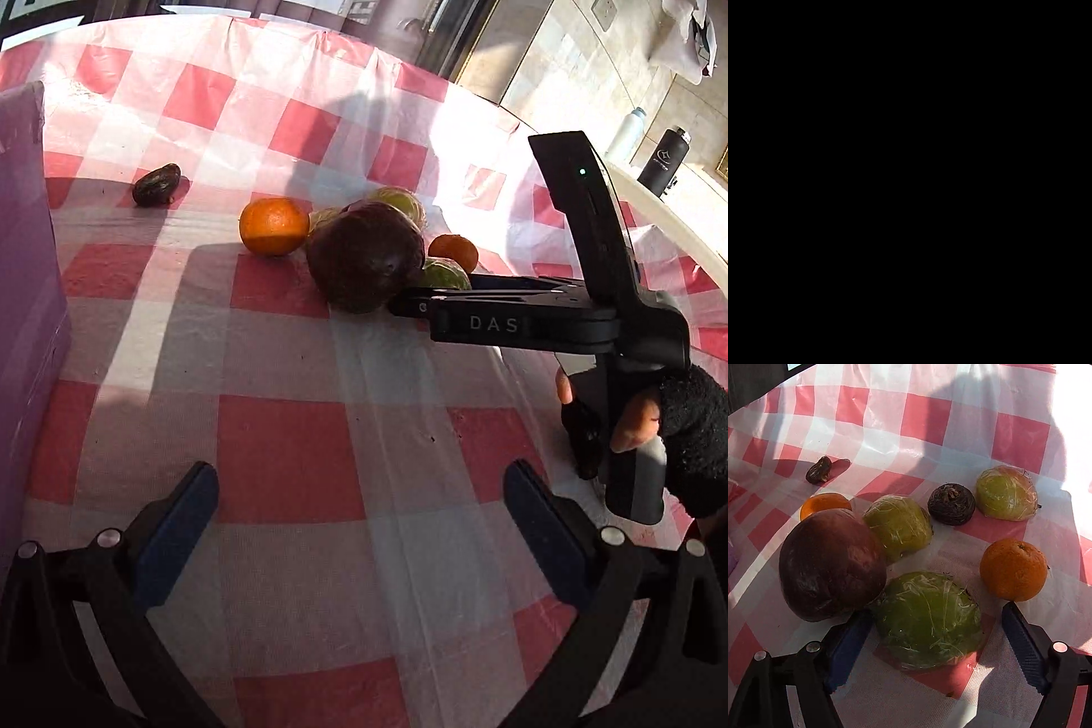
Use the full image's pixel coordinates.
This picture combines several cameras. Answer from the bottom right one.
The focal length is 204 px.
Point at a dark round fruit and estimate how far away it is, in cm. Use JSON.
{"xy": [952, 504], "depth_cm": 15.7}
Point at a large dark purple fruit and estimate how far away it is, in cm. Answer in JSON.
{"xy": [830, 566], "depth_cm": 8.1}
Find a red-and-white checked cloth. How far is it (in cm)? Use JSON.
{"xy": [1021, 435], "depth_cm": 16.6}
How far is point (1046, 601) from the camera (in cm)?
12.5
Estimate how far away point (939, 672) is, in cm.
10.1
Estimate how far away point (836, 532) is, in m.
0.09
